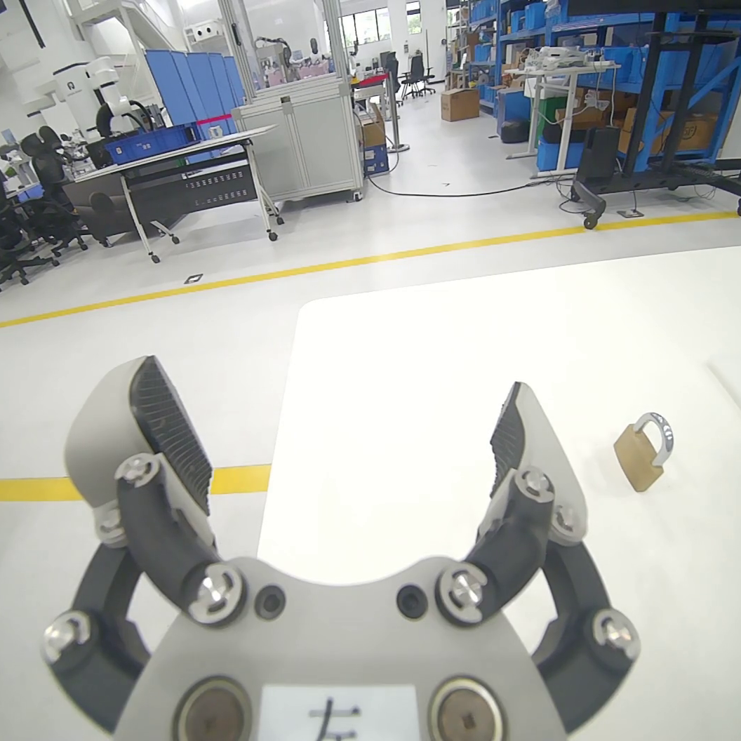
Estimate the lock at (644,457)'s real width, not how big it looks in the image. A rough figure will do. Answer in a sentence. The lock at (644,457) is roughly 4 cm across.
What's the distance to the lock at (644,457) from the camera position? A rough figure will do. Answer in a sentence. Relative to the camera, the lock at (644,457) sits at a depth of 25 cm.
